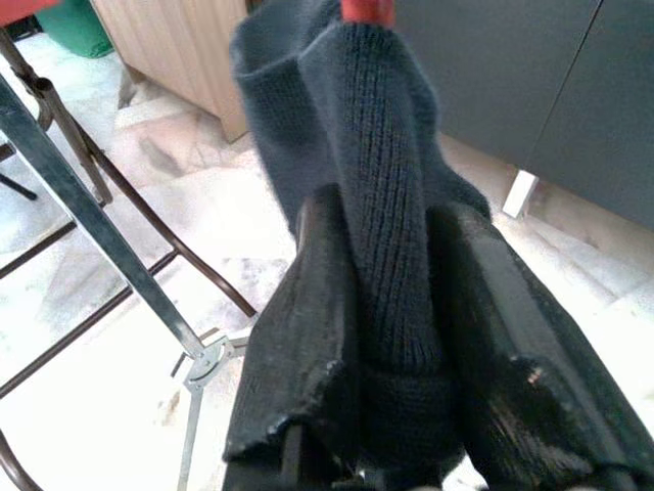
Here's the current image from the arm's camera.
- how far apart the spot at pixel (244, 208) and the spot at pixel (620, 276)
Report lengths in meters. Format: JSON
- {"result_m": 0.837}
- Check whether the distance from the camera to the spot at pixel (400, 192) exceeds 0.2 metres. Format: JSON
- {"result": false}
- Tell me whether the spot at pixel (620, 276) is closer to the camera than the spot at pixel (244, 208). Format: JSON
- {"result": true}
- Distance of the spot at pixel (343, 155) from the lens in meters? Format: JSON
- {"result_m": 0.068}
